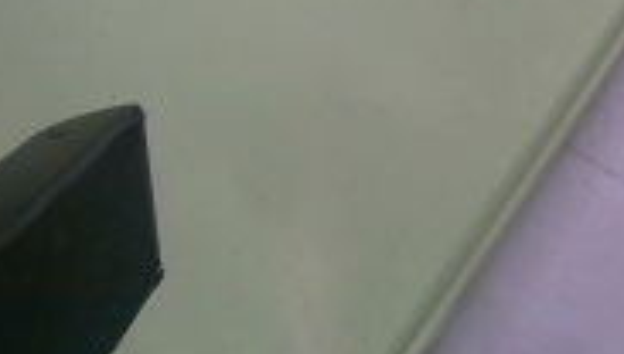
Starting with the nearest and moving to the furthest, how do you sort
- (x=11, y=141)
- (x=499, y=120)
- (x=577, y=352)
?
(x=577, y=352) < (x=499, y=120) < (x=11, y=141)

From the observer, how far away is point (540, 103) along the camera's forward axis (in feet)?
0.60

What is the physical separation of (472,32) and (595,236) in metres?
0.06

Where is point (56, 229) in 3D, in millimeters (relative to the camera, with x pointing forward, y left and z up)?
(76, 24, -5)

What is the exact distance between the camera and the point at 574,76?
0.18m

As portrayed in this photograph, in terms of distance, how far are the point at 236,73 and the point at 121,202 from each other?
0.13m

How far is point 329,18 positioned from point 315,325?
0.09 metres

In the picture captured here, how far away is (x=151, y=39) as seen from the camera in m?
0.22

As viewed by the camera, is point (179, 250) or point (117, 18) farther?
point (117, 18)

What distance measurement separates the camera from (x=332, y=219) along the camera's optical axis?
0.614 feet

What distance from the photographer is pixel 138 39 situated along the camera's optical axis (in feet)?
0.74

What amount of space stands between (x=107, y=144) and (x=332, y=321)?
0.10 m

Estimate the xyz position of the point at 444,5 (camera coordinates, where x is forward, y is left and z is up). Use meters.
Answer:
(0.202, -0.037, 0.048)

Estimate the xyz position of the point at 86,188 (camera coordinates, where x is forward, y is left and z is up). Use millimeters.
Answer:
(81, 23, -1)

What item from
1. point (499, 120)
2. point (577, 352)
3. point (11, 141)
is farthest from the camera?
point (11, 141)

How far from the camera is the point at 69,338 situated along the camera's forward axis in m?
0.08

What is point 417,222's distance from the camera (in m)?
0.18

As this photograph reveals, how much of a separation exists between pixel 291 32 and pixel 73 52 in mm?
66

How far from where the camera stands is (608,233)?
17.0cm

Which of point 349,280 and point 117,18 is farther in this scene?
point 117,18

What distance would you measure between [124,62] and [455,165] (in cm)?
10.2

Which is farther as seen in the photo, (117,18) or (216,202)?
(117,18)

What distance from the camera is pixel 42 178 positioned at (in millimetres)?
78
